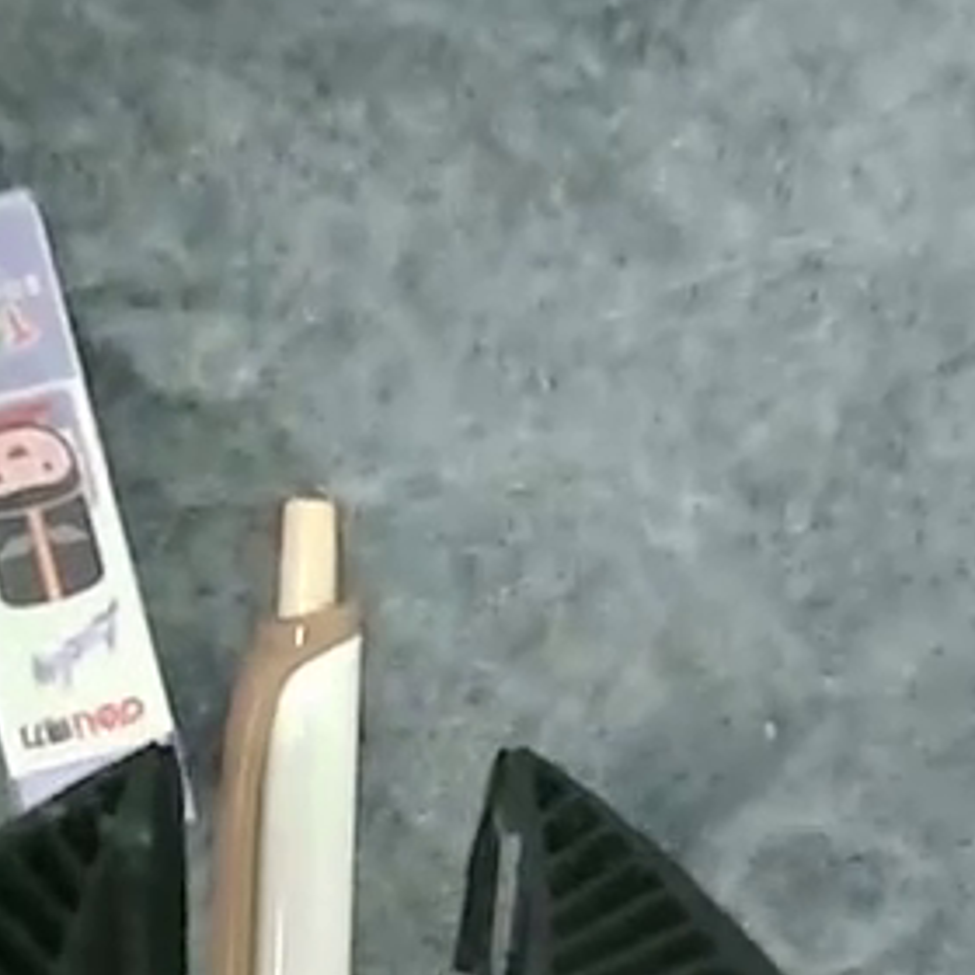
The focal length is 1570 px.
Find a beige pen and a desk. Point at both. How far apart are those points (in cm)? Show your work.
Beige pen: at (294, 722), depth ≈ 15.3 cm
Desk: at (900, 238), depth ≈ 16.8 cm
Offset in the image plane ≈ 8.2 cm
Depth offset = 16.8 − 15.3 = 1.5 cm
Total distance = √(offset in the image plane² + depth offset²) = √(8.2² + 1.5²) = 8.3 cm
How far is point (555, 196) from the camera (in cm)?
16.2
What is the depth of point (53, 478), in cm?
14.3
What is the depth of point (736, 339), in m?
0.166
